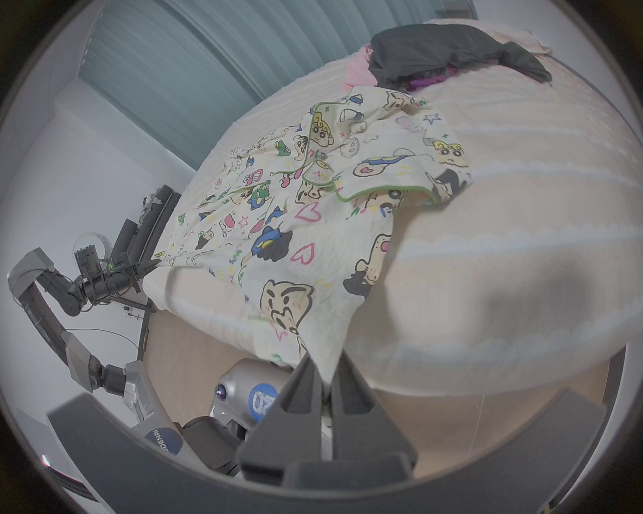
- farther of the surface at (387,105) and the surface at (177,149): The surface at (177,149).
- depth at the surface at (210,118): 129 centimetres.
- the surface at (394,395) depth value: 11 centimetres.
- the surface at (249,344) depth value: 19 centimetres.
